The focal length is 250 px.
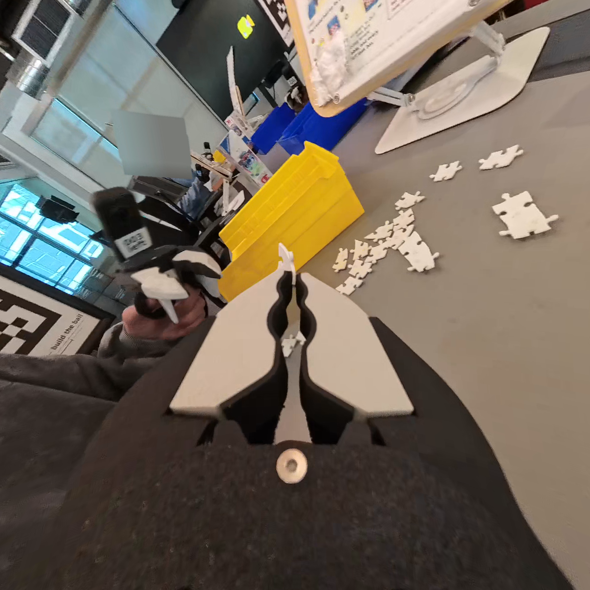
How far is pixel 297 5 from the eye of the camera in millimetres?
396

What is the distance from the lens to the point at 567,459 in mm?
142

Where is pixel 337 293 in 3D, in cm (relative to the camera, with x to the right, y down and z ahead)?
(1.9, -0.1, 10.8)

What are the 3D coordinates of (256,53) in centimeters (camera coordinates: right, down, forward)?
(-45.3, -282.1, 288.5)

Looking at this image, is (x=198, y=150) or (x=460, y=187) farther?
(x=198, y=150)

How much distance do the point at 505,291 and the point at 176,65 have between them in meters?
4.002

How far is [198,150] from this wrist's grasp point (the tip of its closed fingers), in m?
5.296

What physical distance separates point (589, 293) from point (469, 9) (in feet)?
0.996

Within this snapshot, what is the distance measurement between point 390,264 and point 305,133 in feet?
1.793

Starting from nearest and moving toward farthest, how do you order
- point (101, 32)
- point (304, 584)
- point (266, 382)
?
point (304, 584) < point (266, 382) < point (101, 32)

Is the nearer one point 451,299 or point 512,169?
point 451,299

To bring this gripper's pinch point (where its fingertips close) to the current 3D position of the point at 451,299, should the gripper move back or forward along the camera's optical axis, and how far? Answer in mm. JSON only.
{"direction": "forward", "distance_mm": 93}

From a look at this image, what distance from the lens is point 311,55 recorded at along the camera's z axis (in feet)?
1.364

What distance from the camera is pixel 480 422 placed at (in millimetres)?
175

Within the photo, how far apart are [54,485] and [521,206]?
51.0cm

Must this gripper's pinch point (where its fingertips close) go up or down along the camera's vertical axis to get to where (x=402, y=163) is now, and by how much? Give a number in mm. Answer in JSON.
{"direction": "up", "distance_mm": 210}

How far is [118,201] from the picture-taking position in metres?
0.284

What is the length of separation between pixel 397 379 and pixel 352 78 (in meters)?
0.474

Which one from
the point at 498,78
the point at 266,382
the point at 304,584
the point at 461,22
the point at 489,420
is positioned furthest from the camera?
the point at 498,78

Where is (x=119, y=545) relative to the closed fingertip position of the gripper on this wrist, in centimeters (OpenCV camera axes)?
(-2.7, 5.0, -10.4)

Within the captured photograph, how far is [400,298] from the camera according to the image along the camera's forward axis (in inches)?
10.86

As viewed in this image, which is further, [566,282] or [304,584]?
[566,282]

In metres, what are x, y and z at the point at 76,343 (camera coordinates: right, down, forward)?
(-0.501, 0.111, 0.567)

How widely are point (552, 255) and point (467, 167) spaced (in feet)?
0.568

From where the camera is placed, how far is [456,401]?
66mm

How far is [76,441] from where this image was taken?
0.864 feet

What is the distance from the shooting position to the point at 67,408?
28.2 cm
